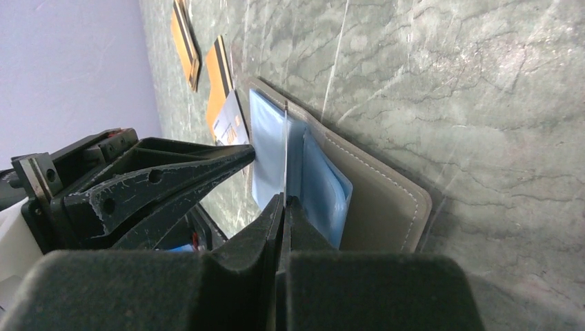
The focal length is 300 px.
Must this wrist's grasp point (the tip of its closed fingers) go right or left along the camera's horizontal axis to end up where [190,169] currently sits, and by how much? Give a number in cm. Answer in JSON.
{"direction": "left", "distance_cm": 6.1}

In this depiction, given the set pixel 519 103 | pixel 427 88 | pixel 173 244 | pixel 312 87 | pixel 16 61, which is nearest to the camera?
pixel 519 103

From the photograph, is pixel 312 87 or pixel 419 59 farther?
pixel 312 87

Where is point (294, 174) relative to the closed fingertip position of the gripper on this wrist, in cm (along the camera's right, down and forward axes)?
(0.4, -1.2, 2.7)

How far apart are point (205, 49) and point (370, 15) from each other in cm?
23.1

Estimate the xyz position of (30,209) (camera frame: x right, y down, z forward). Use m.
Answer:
(-0.113, 0.019, 0.125)

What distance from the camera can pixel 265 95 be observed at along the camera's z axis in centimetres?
20.7

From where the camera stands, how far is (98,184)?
0.450ft

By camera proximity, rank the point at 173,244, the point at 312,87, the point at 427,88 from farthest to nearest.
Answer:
the point at 173,244 → the point at 312,87 → the point at 427,88

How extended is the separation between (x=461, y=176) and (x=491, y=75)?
33 millimetres

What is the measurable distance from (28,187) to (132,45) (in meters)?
0.643

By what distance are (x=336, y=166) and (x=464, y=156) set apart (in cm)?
6.6

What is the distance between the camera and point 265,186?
21.9 cm

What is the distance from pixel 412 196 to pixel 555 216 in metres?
0.044

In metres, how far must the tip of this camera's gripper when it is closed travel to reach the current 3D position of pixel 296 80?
0.071

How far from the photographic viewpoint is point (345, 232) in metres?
0.158

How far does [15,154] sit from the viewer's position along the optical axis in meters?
0.596

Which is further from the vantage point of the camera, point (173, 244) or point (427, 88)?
point (173, 244)

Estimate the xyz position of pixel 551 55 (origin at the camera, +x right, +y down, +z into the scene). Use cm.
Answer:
(6.3, -2.7, 7.4)

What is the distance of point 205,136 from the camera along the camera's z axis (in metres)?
0.372

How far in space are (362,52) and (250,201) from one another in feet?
0.606

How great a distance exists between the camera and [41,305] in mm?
30

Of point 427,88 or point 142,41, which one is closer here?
point 427,88

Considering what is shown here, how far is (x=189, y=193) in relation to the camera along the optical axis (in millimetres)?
186

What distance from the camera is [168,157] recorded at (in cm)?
20.1

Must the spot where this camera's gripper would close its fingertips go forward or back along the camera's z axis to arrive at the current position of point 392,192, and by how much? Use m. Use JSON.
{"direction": "back", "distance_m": 0.024}

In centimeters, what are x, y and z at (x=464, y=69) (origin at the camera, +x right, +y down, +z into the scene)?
(5.2, -2.9, 9.2)
